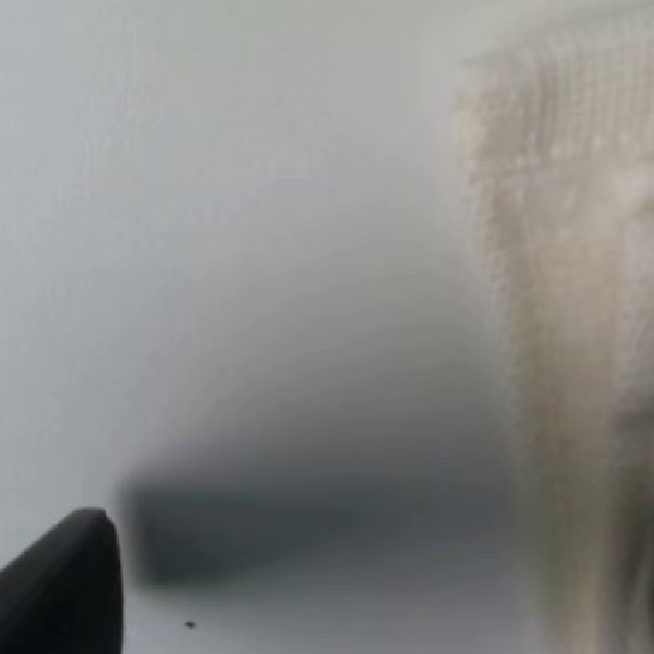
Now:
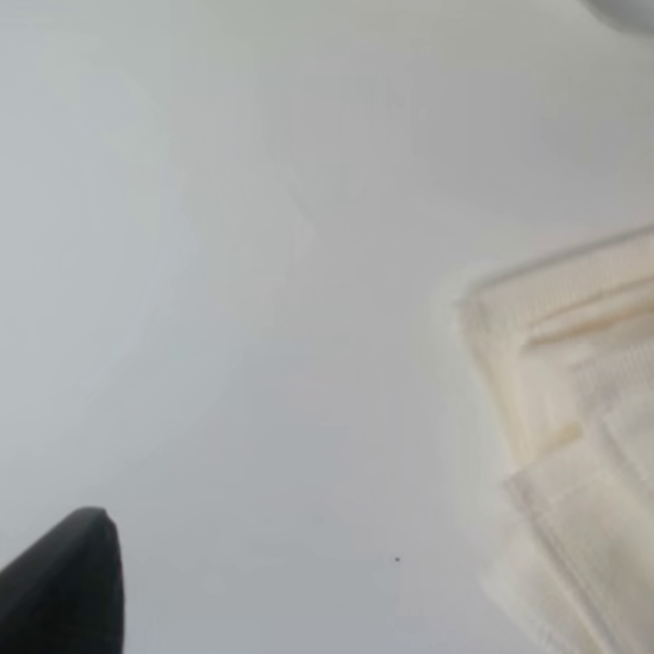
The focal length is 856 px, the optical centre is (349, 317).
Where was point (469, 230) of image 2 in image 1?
out of view
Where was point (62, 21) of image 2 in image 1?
out of view
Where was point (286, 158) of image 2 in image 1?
out of view
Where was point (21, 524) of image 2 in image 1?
out of view
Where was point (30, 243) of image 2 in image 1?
out of view
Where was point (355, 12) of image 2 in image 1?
out of view
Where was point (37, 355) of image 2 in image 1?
out of view
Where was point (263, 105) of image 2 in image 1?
out of view
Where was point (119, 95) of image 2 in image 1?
out of view
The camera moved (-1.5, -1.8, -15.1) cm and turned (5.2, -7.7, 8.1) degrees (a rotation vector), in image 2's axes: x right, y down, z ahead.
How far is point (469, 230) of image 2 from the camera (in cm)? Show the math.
Match in image 1: out of view, so can't triangulate
Estimated depth ≈ 24.9 cm
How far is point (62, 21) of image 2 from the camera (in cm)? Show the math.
Match in image 1: out of view, so can't triangulate
Estimated depth ≈ 24.2 cm
